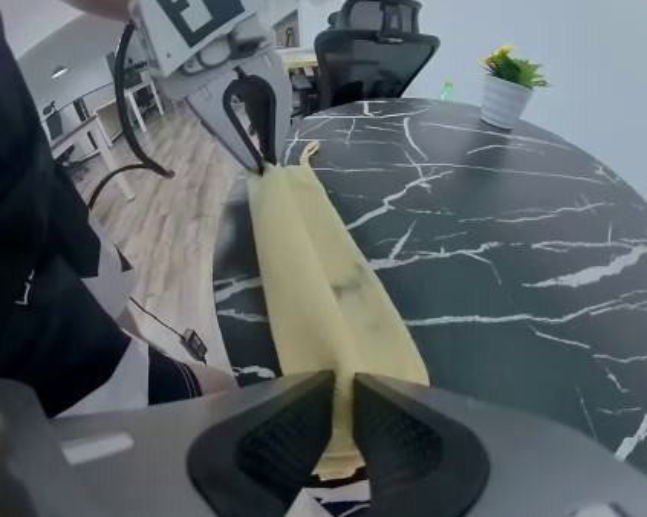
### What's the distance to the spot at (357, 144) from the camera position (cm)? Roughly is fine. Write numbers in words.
thirty centimetres

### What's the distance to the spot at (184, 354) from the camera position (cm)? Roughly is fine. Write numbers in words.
eighty-six centimetres

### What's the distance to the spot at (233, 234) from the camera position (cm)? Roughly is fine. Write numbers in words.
twenty centimetres

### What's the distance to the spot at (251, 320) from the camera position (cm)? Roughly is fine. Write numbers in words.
fifteen centimetres

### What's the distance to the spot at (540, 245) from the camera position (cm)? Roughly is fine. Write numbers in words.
sixteen centimetres

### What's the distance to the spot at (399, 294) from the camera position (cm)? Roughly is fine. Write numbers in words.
fifteen centimetres

